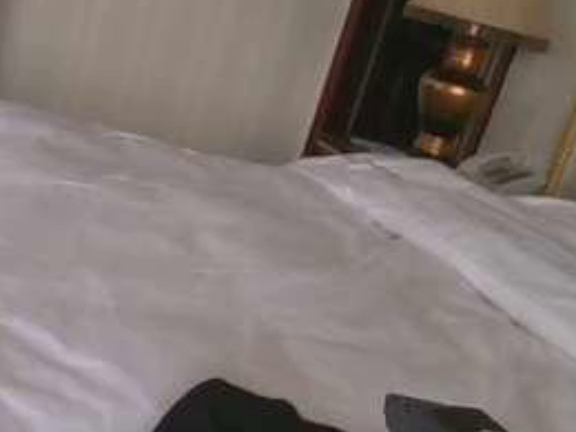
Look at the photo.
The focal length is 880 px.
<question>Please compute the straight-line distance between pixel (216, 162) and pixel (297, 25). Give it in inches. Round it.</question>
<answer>About 92 in apart.</answer>
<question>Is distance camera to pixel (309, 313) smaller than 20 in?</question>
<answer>Nope</answer>
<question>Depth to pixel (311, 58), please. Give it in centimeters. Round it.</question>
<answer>Depth: 399 cm.</answer>
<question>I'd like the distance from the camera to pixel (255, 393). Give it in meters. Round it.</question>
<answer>0.74 m from the camera.</answer>
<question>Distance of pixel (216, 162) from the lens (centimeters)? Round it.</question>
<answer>About 170 cm from the camera.</answer>
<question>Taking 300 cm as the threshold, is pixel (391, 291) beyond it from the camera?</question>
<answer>Nope</answer>
